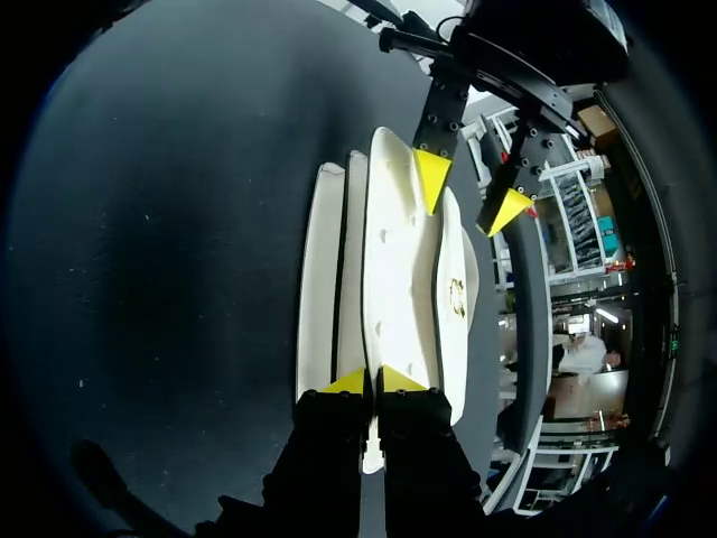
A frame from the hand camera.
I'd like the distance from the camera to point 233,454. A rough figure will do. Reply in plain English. About 9cm.
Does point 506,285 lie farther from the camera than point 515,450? Yep
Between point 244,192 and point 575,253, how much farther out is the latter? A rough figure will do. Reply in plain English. Roughly 164cm.
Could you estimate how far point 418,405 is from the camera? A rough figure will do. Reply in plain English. Somewhere near 7cm.
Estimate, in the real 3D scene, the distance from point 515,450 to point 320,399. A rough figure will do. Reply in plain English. 111cm or so.
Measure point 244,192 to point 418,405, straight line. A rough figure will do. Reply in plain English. I'd say 15cm.
